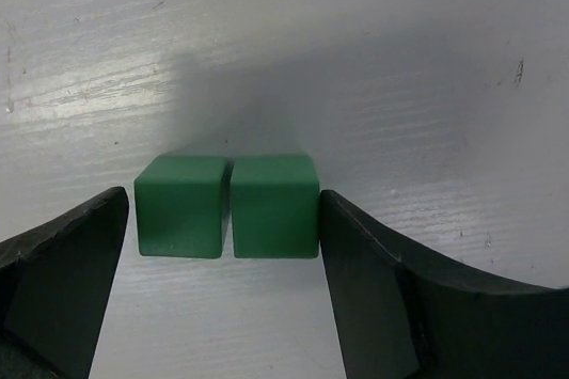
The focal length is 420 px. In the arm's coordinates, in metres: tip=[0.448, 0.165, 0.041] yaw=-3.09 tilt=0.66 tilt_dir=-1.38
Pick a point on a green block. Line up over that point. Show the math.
Green block: pixel (275, 188)
Spot straight below the gripper: (220, 199)
Error right in the picture ≈ 0.019 m
Error up in the picture ≈ 0.008 m
Picture right, in the arm's axes = (cos(yaw), sin(yaw)) = (cos(-3.09), sin(-3.09)) = (-0.999, -0.052)
Picture up, in the arm's axes = (-sin(yaw), cos(yaw)) = (0.052, -0.999)
Move = error right × picture right + error up × picture up = 0.019 × (-0.999, -0.052) + 0.008 × (0.052, -0.999) = (-0.019, -0.009) m
New position = tip + move = (0.448, 0.165) + (-0.019, -0.009) = (0.429, 0.156) m
Length of the move = √((-0.019)² + (-0.009)²) = 0.021 m
Already lined up (within 0.02 m)? 0.021 ≥ 0.02, so no
